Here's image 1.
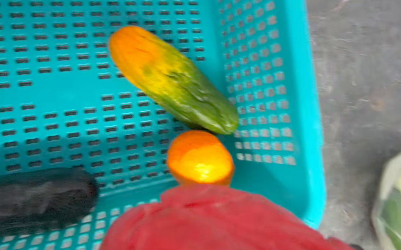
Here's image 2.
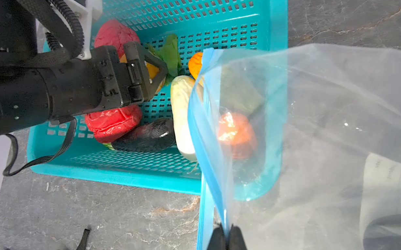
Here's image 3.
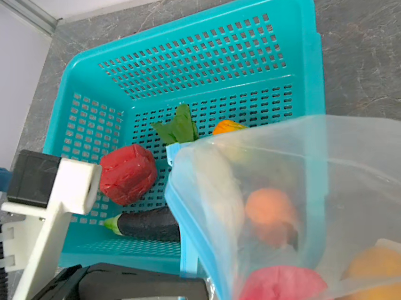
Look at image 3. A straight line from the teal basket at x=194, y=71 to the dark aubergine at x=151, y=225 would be 8in long.
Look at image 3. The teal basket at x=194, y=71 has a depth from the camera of 17in.
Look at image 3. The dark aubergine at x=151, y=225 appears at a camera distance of 15in.
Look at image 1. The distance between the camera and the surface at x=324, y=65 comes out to 13in.
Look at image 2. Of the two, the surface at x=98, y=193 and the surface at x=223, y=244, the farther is the surface at x=98, y=193.
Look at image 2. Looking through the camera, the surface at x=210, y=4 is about 12in away.
